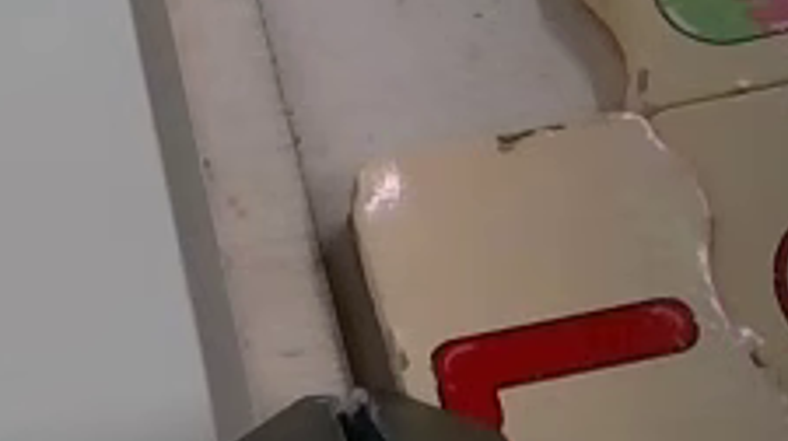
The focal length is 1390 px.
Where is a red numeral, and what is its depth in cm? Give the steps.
Location: (565, 348)
Edge pixels: (438, 393), (698, 335)
Size in the image = √((698 − 438)² + (393 − 335)²) = 266 px
True size ≈ 2.1 cm
Distance = focal length × true size / size in the image = 1390 × 2.1 / 266 = 11.0 cm
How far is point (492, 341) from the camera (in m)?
0.108
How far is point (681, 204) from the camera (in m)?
0.112
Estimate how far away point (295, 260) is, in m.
0.116
